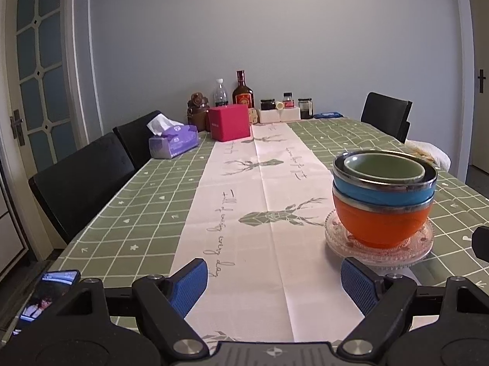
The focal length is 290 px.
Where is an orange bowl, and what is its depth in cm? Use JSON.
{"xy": [381, 226], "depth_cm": 30.3}
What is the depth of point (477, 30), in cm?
208.6
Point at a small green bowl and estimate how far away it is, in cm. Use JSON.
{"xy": [381, 167], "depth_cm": 36.3}
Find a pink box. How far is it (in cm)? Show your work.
Position in the image: (228, 120)
Endpoints: (210, 125), (249, 120)
Apparent size = √((249 - 210)² + (125 - 120)²) = 39 px
Actual size ≈ 14.9 cm
Depth = focal length × actual size / apparent size = 290 × 14.9 / 39 = 110.8 cm
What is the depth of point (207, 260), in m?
0.380
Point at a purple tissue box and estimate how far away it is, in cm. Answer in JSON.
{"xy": [176, 139], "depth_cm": 89.1}
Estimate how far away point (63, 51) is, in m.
1.210
